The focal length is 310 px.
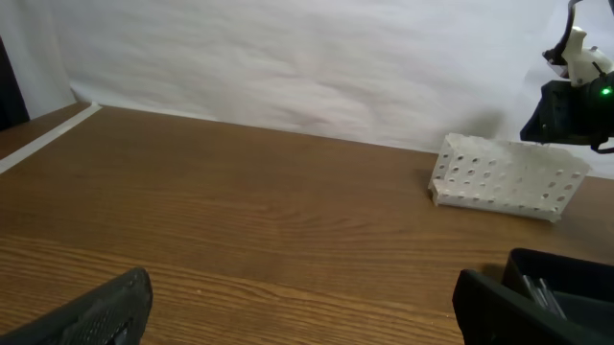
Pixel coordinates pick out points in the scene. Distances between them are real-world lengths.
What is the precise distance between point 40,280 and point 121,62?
1.566 feet

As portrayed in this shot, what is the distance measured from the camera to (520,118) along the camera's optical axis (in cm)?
56.5

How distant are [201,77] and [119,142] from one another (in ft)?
0.646

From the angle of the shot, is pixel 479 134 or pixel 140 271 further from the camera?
pixel 479 134

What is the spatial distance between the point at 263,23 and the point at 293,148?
8.91 inches

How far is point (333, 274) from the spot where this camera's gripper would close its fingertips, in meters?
0.243

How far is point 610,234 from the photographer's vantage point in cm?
43.5

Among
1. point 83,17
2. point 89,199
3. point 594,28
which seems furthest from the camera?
point 83,17

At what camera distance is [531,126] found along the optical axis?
0.382 meters

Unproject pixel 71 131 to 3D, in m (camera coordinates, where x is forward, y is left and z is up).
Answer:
(0.551, 0.409, 0.075)

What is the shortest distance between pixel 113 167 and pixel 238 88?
268 mm

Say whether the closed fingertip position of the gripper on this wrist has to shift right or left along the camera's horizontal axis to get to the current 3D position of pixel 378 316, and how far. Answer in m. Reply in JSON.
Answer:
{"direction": "right", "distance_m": 0.072}

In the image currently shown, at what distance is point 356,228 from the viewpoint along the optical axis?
0.395 metres

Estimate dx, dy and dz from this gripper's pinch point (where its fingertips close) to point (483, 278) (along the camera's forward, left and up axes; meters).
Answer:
(-0.009, -0.051, 0.006)

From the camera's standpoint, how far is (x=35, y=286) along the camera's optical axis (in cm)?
27.9

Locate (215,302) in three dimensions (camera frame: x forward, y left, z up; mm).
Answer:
(283, 78, -118)

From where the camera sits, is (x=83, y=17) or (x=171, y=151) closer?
(x=171, y=151)

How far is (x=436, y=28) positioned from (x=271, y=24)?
0.278 m

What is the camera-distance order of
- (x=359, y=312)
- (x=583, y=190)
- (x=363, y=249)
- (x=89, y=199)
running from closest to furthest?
(x=359, y=312) < (x=363, y=249) < (x=89, y=199) < (x=583, y=190)

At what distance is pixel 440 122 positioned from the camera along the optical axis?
589 mm

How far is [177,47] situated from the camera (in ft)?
1.934

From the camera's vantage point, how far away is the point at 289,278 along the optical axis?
12.42 inches

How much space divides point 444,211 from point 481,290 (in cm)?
39.9

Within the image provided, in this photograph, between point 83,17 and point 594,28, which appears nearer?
point 594,28

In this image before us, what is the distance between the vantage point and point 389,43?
535mm

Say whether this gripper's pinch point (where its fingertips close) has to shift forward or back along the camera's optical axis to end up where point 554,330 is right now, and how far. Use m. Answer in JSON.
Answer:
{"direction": "back", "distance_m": 0.034}

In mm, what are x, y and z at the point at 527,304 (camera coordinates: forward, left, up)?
(74, -54, -31)
